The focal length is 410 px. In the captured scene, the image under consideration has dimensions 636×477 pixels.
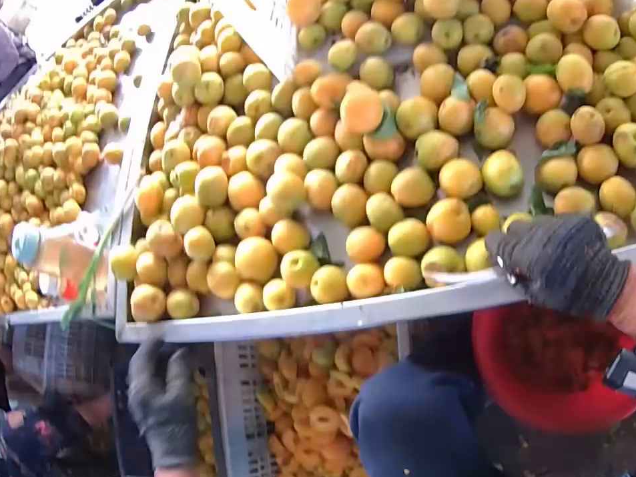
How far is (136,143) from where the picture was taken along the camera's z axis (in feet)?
2.29

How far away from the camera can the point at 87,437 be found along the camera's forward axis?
0.96 meters

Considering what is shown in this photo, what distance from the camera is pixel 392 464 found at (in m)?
0.35

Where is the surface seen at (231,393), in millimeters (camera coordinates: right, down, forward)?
(-169, 284, 713)

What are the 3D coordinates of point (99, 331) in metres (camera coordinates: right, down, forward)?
(-0.783, 0.332, 1.280)

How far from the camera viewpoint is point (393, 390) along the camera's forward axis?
367 millimetres

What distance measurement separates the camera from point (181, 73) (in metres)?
0.60

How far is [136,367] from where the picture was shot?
41.0cm

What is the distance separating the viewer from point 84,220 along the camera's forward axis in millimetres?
751

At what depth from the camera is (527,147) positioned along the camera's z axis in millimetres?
433

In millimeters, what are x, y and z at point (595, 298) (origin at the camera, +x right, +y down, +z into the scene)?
(221, 54, 278)

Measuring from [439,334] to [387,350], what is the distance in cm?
10.2

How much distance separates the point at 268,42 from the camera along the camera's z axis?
53.9 cm
